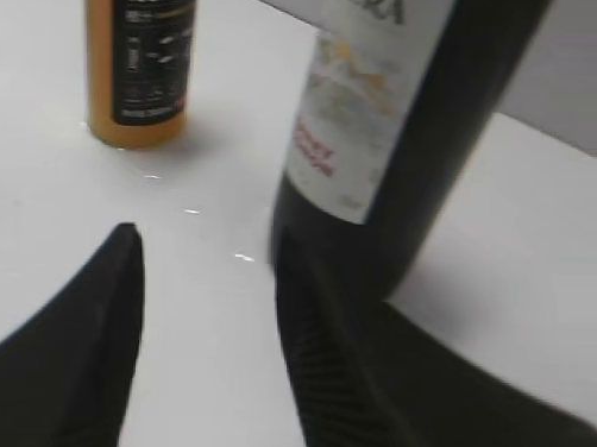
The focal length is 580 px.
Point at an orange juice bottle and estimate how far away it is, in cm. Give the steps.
Pixel: (146, 16)
Opposite edges: (86, 16), (194, 16)
Span in pixels = 194 − 86 = 108 px
Physical span ≈ 4.6 cm
Distance from the camera = focal length × physical span ÷ span in pixels = 580 × 4.6 ÷ 108 = 24.7 cm
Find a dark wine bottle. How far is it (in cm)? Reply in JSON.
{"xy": [407, 86], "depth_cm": 16.0}
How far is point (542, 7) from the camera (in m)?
0.151
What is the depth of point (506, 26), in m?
0.149
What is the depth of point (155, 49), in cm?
25.2
